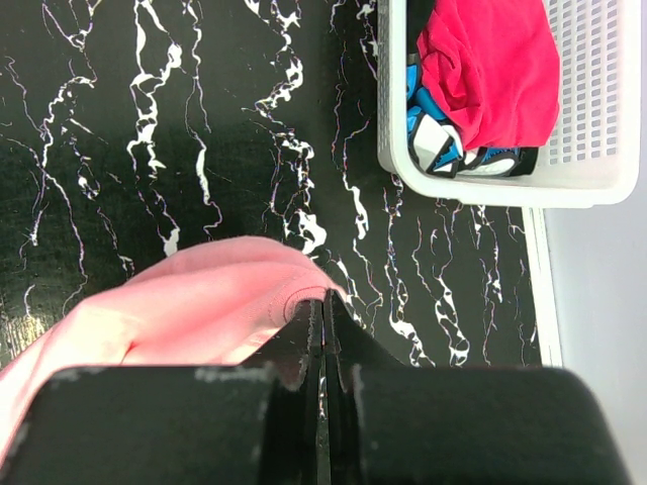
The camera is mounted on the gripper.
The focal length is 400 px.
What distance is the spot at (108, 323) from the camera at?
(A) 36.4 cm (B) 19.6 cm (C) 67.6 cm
B
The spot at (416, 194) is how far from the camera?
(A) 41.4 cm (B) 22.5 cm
A
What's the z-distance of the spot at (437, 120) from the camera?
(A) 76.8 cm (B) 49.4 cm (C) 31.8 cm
C
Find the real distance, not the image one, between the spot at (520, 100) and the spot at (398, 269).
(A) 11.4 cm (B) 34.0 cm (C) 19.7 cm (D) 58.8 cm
C
